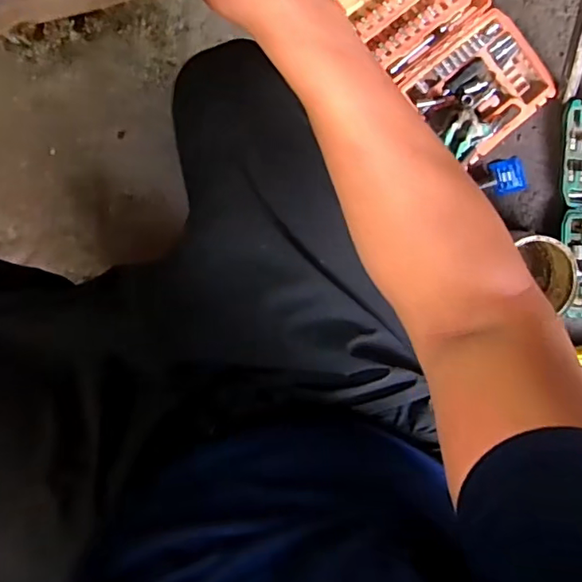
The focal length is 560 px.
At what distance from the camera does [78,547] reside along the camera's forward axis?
510 millimetres

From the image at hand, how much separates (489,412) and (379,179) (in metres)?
0.155

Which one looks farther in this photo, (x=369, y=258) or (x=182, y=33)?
(x=182, y=33)

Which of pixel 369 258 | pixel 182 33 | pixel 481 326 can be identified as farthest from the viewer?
pixel 182 33

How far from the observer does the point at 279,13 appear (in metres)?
0.334

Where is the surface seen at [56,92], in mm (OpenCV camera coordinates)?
(-385, -335, 926)

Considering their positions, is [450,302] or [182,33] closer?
[450,302]

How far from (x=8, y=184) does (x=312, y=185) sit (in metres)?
0.676

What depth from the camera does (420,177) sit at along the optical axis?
355mm

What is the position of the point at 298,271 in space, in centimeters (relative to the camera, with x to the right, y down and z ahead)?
(0.9, -2.1, 49.3)

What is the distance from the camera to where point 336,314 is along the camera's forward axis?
0.493 meters

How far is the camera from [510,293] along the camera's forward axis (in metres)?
0.352

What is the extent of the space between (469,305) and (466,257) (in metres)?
0.030

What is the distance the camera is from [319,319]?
0.496 m

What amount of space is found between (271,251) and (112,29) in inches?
25.71

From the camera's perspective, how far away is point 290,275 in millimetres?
495

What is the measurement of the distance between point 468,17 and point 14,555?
0.931m

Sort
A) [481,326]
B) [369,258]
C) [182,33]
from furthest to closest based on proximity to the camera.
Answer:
[182,33]
[369,258]
[481,326]

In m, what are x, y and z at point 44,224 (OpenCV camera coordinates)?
(-0.401, -0.121, 0.966)

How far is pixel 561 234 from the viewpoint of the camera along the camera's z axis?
973 mm

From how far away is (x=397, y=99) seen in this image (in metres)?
0.357
